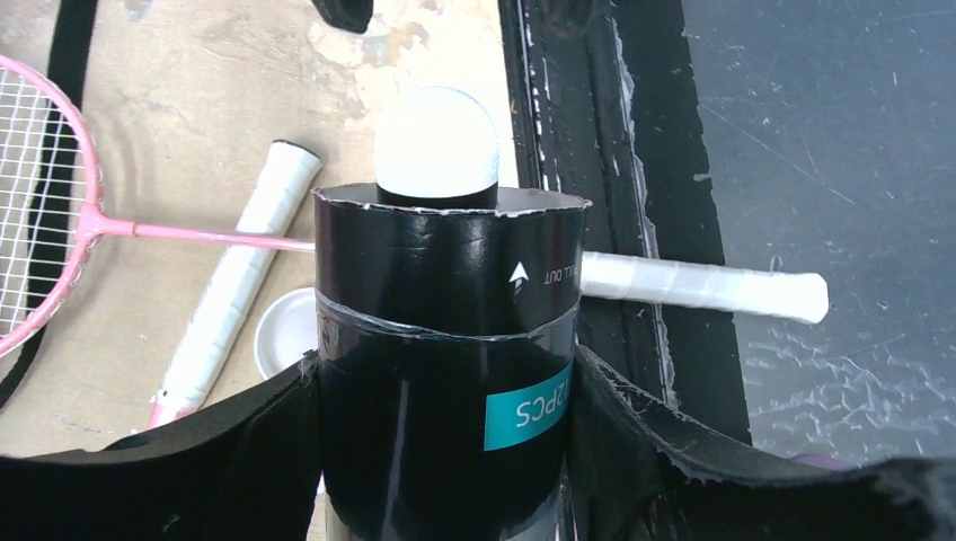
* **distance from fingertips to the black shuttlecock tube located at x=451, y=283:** 61 millimeters
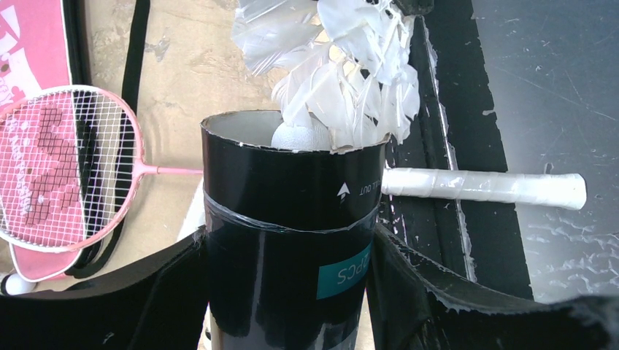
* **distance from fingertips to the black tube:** 59 millimeters
